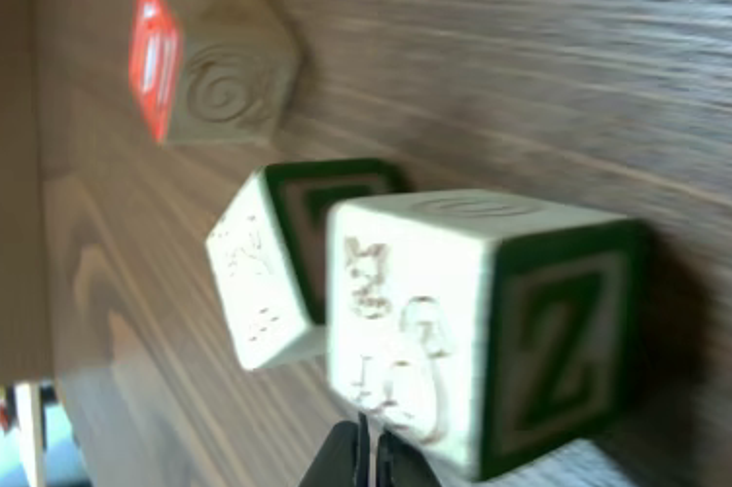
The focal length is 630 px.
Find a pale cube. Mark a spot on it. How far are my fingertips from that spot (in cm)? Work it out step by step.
Where the fingertips would meet: at (370, 450), depth ≈ 9.5 cm
Pale cube: at (483, 277), depth ≈ 7.0 cm
Forward = object depth - fingertip depth = 7.0 - 9.5 = -2.5 cm
Right of the fingertips ≈ 1.3 cm
Down from the fingertips ≈ -2.8 cm
Total distance = √(forward² + right² + down²) = √((-2.5)² + 1.3² + (-2.8)²) = 4.0 cm
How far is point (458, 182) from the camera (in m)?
0.112
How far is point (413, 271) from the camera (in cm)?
7.8
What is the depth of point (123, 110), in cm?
28.3
